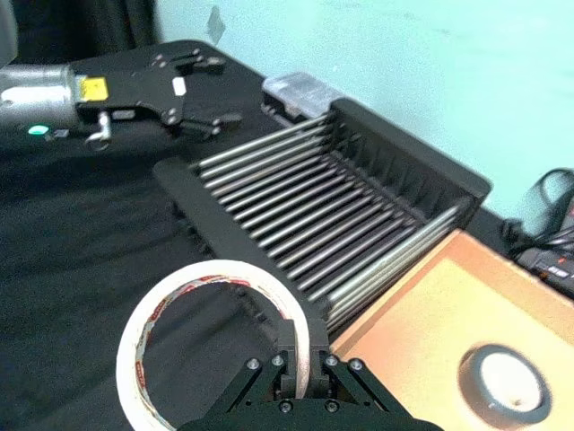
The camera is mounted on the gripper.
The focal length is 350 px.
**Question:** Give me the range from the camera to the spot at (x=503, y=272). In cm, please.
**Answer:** ~35.0 cm

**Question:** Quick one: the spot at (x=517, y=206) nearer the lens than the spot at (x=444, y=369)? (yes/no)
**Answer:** no

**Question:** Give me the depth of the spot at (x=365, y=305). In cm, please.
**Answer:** ~33.0 cm

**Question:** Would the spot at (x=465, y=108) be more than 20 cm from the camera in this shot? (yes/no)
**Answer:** yes

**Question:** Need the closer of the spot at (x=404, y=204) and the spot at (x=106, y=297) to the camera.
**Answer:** the spot at (x=106, y=297)

